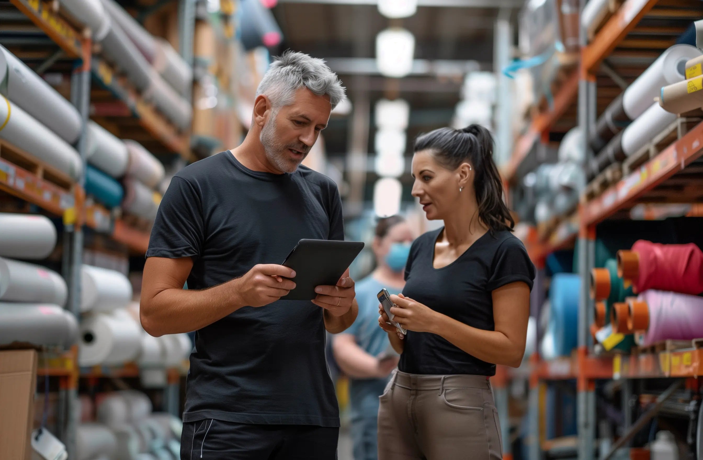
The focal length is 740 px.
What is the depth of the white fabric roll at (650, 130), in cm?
358.0
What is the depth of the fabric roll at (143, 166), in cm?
523.0
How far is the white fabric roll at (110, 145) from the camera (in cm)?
460.9
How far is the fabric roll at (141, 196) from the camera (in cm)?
521.1
